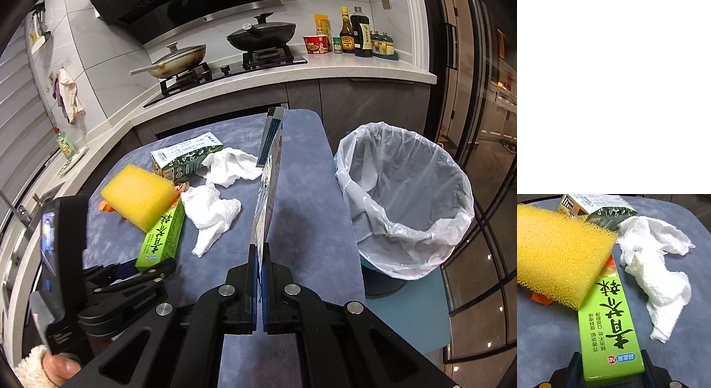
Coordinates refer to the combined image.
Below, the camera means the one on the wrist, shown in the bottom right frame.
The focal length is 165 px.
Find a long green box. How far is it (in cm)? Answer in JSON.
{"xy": [609, 326], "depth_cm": 11.5}
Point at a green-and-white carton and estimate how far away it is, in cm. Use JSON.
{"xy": [593, 208], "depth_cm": 14.5}
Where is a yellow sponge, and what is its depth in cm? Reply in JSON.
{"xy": [545, 254], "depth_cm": 11.0}
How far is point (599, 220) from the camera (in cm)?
15.8
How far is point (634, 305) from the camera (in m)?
0.167
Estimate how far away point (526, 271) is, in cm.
10.6
